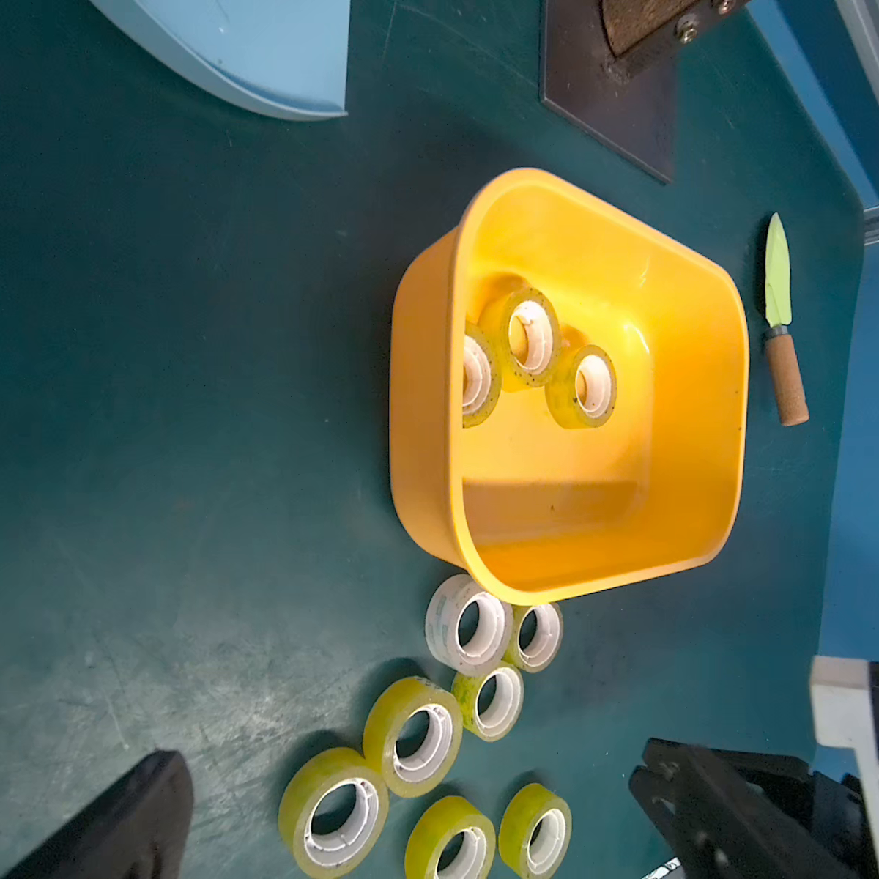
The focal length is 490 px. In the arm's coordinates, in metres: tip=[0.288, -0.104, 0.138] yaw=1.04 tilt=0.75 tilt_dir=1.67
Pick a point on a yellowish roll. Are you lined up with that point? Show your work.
Yellowish roll: pixel (453, 819)
Going straight down, the gripper lands at: (241, 591)
Gap right in the image ~ 0.101 m
Gap up in the image ~ -0.129 m
Image right, in the arm's axes = (cos(yaw), sin(yaw)) = (cos(1.04), sin(1.04)) = (0.506, 0.862)
Image up, in the arm's axes = (-sin(yaw), cos(yaw)) = (-0.862, 0.506)
Move = gap right * image right + gap up * image up = 0.101 * (0.506, 0.862) + (-0.129) * (-0.862, 0.506) = (0.162, 0.022) m
New position = tip + move = (0.288, -0.104) + (0.162, 0.022) = (0.450, -0.082) m
Length of the move = sqrt(0.162**2 + 0.022**2) = 0.163 m
Lined up (within 0.02 m)? 0.163 >= 0.02, so no
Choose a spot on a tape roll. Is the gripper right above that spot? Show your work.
Tape roll: pixel (536, 825)
Going straight down, the gripper lands at: (241, 591)
Gap right in the image ~ 0.175 m
Gap up in the image ~ -0.171 m
Image right, in the arm's axes = (cos(yaw), sin(yaw)) = (cos(1.04), sin(1.04)) = (0.506, 0.862)
Image up, in the arm's axes = (-sin(yaw), cos(yaw)) = (-0.862, 0.506)
Move = gap right * image right + gap up * image up = 0.175 * (0.506, 0.862) + (-0.171) * (-0.862, 0.506) = (0.236, 0.064) m
New position = tip + move = (0.288, -0.104) + (0.236, 0.064) = (0.524, -0.040) m
Length of the move = sqrt(0.236**2 + 0.064**2) = 0.245 m
Lined up (within 0.02 m)? 0.245 >= 0.02, so no
